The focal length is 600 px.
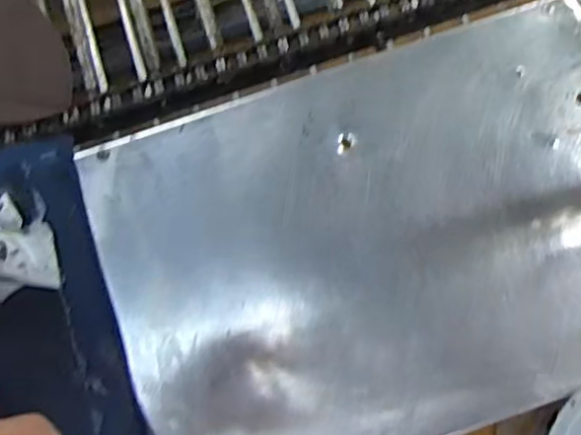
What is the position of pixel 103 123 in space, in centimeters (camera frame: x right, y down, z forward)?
(-16.2, -8.5, 54.9)

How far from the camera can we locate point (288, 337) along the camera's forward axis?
0.478 metres

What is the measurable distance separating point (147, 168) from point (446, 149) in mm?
244

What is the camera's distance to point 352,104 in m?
0.494

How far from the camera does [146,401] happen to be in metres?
0.480

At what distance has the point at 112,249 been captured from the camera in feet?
1.629

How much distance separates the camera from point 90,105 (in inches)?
21.28

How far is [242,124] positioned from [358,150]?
9.8cm

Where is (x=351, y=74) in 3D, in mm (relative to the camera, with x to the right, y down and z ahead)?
(53, -123, 501)

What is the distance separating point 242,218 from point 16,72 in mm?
253

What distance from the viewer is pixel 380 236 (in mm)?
472

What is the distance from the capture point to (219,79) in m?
0.525

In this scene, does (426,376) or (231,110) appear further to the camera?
(231,110)

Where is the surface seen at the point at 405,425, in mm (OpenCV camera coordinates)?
(87, 150, 453)

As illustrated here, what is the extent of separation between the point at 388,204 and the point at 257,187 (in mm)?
105

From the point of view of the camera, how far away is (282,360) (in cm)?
47.7

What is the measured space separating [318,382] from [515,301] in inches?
6.36

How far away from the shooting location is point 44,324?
49.2cm

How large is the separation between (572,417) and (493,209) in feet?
1.535
